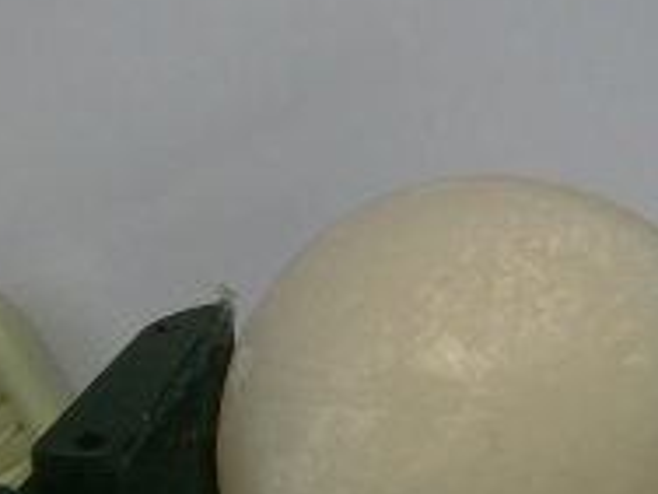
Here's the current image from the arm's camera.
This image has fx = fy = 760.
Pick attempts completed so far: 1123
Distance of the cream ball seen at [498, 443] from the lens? roughly 7.3 cm
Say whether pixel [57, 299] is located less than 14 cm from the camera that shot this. no
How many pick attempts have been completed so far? So far, 1123 pick attempts have been completed.
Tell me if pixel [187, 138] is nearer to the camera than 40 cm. yes
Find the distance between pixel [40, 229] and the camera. roughly 24.2 cm
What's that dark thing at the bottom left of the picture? It looks like a black finger of the gripper that the camera is mounted on.
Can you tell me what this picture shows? A close-up of a large, smooth, rounded cream object beside a dark gripper finger, with part of a pale yellowish-green item at the left edge and a plain grey surface behind.
